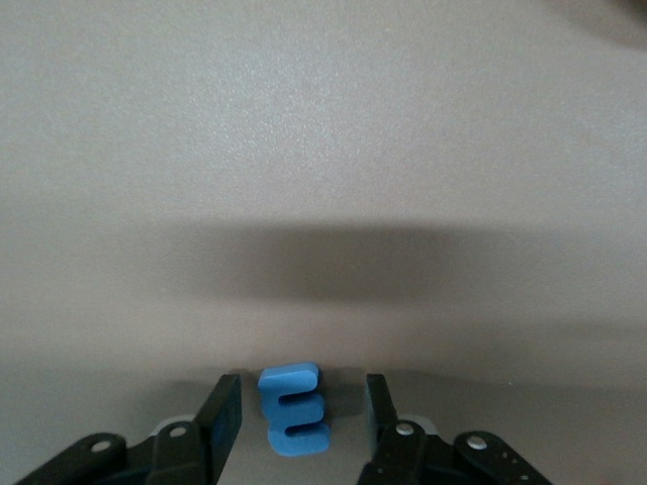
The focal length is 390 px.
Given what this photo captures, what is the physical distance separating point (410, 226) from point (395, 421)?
0.227ft

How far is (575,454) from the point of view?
0.542ft

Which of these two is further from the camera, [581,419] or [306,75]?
[581,419]

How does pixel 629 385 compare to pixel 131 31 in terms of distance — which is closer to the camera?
pixel 131 31

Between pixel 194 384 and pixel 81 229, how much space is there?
7.6 cm

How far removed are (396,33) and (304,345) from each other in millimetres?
122

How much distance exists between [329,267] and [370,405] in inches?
2.06

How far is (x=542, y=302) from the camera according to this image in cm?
15.4

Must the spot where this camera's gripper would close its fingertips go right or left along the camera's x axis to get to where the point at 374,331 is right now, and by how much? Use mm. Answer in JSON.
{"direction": "right", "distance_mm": 29}

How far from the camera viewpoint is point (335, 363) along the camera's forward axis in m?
0.159

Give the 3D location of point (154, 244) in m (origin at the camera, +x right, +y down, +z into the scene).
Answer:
(-0.067, -0.001, 0.151)

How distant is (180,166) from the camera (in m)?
0.146

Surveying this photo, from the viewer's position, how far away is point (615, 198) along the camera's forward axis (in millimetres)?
148

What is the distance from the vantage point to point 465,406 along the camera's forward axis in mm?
162

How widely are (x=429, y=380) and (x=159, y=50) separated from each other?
16.3 cm

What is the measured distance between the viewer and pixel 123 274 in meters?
0.153

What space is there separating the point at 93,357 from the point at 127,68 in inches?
4.47

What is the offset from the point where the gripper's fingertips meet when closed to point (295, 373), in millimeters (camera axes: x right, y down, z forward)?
(-2, -13, -12)

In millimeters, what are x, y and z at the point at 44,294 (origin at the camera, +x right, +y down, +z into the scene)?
(-112, 19, 154)

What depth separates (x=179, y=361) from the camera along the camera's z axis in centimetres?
15.9

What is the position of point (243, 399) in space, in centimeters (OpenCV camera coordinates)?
(-3.4, 6.3, 16.1)

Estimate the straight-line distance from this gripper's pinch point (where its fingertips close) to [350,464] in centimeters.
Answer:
3.7

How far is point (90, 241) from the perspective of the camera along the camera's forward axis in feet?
0.495

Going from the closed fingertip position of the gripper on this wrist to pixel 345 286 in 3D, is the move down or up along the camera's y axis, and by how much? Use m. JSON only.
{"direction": "up", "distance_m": 0.047}
